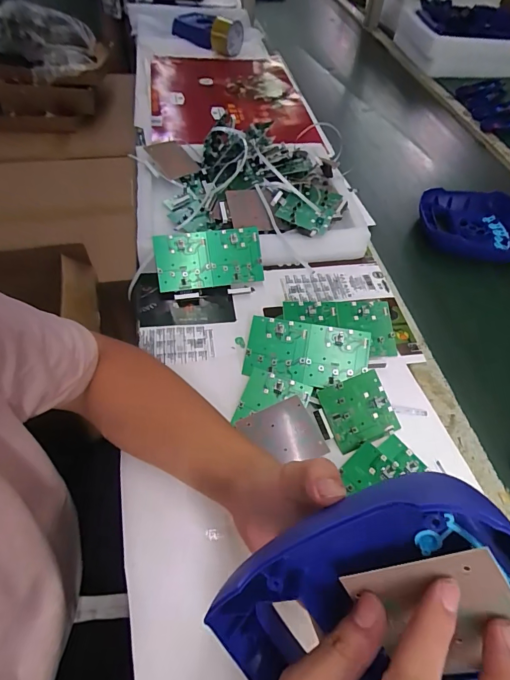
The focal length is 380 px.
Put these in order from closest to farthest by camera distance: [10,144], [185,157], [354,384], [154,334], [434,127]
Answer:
[354,384], [154,334], [185,157], [434,127], [10,144]

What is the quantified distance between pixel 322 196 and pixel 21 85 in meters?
0.936

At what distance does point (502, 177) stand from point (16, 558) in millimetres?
1007

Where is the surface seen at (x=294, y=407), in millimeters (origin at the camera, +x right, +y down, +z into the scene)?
(44, 77, 434)

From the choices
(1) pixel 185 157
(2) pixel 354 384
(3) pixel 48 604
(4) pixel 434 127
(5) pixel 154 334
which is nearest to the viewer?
(3) pixel 48 604

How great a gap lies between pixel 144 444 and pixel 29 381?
111 mm

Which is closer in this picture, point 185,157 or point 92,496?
point 92,496

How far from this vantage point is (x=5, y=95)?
3.378ft

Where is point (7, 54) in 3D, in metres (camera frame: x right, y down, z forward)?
(-0.707, -0.816, 1.093)

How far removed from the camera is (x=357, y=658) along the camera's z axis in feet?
0.640

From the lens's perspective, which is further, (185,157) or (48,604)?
(185,157)

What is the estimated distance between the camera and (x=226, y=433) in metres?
0.335

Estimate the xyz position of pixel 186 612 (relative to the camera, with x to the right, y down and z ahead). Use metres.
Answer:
(-0.059, 0.235, 0.329)

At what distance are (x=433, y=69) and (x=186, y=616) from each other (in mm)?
1423

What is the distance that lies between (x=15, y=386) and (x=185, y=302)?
10.51 inches

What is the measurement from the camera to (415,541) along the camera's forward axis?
0.208 m

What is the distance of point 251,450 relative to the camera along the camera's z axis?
0.326m

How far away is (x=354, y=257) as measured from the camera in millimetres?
615

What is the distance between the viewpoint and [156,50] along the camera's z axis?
3.784 feet

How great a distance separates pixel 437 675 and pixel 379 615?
0.036 m

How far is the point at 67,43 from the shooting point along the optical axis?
1139mm

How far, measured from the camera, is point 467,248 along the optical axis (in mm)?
634

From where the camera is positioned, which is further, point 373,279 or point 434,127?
point 434,127
